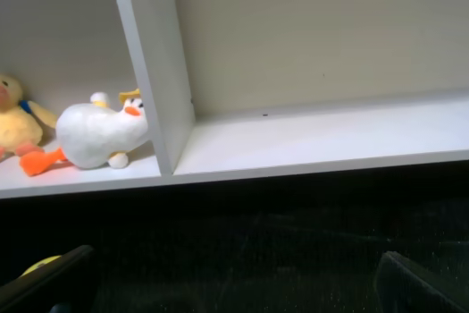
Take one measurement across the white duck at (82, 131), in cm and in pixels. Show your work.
Actual size ≈ 7.2 cm
Edges: (80, 104), (86, 167)
Apparent size = √((86 - 80)² + (167 - 104)²) = 63 px
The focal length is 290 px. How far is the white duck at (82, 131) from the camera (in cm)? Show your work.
Distance from the camera = focal length × actual size / apparent size = 290 × 7.2 / 63 = 33.1 cm
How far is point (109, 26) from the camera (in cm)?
39.8
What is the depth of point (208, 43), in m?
0.42
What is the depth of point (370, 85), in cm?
44.3
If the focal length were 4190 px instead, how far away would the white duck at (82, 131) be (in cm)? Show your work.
Distance from the camera = focal length × actual size / apparent size = 4190 × 7.2 / 63 = 478.9 cm
